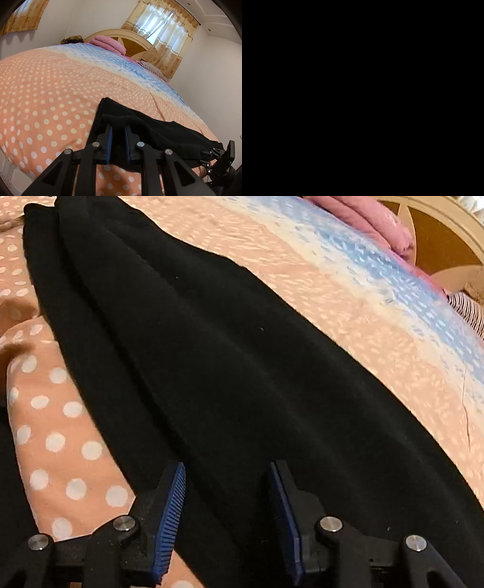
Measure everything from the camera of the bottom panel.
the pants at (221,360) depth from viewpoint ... 0.16 m.
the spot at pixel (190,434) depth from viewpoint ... 0.13 m.
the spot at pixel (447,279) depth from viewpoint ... 1.34 m.
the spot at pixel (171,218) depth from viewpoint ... 0.39 m.
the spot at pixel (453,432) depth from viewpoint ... 0.27 m.
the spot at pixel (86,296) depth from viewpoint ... 0.18 m.
